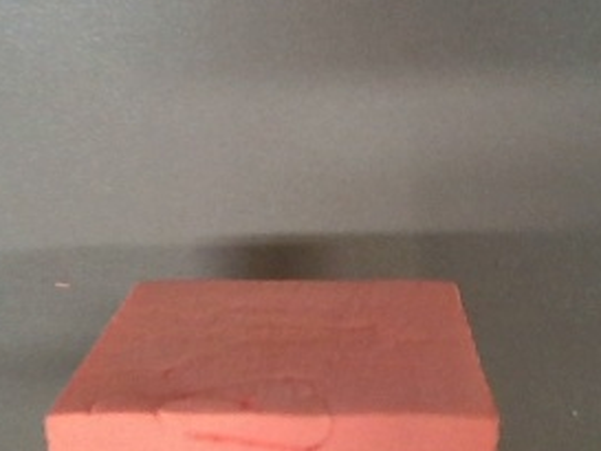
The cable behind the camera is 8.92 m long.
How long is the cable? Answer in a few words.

8.92 m

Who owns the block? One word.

Unknown

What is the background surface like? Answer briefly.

Plain, dark grey surface

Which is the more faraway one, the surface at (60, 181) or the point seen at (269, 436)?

The surface at (60, 181).

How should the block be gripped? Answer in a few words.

Gently, by its opposite sides

